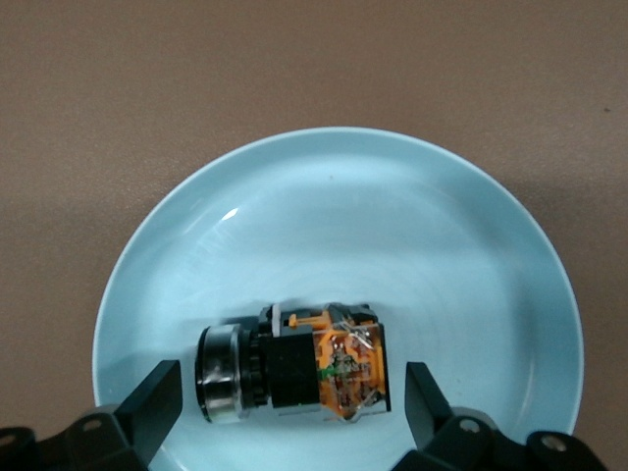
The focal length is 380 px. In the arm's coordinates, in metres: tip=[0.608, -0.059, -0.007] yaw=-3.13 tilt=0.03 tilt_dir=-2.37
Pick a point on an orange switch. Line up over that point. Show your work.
Orange switch: pixel (303, 373)
Spot straight below the gripper: (293, 383)
Error right in the picture ≈ 0.005 m
Error up in the picture ≈ 0.018 m
Picture right, in the arm's axes = (cos(yaw), sin(yaw)) = (cos(-3.13), sin(-3.13)) = (-1.000, -0.012)
Picture up, in the arm's axes = (-sin(yaw), cos(yaw)) = (0.012, -1.000)
Move = error right * picture right + error up * picture up = 0.005 * (-1.000, -0.012) + 0.018 * (0.012, -1.000) = (-0.005, -0.018) m
New position = tip + move = (0.608, -0.059) + (-0.005, -0.018) = (0.603, -0.077) m
Distance to move = sqrt((-0.005)^2 + (-0.018)^2) = 0.019 m
Lined up already (within 0.02 m)? 0.019 < 0.02, so yes
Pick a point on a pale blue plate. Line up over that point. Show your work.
Pale blue plate: pixel (343, 226)
Spot straight below the gripper: (293, 383)
Error right in the picture ≈ 0.022 m
Error up in the picture ≈ 0.068 m
Picture right, in the arm's axes = (cos(yaw), sin(yaw)) = (cos(-3.13), sin(-3.13)) = (-1.000, -0.012)
Picture up, in the arm's axes = (-sin(yaw), cos(yaw)) = (0.012, -1.000)
Move = error right * picture right + error up * picture up = 0.022 * (-1.000, -0.012) + 0.068 * (0.012, -1.000) = (-0.021, -0.068) m
New position = tip + move = (0.608, -0.059) + (-0.021, -0.068) = (0.587, -0.127) m
Distance to move = sqrt((-0.021)^2 + (-0.068)^2) = 0.071 m
Lined up already (within 0.02 m)? 0.071 >= 0.02, so no
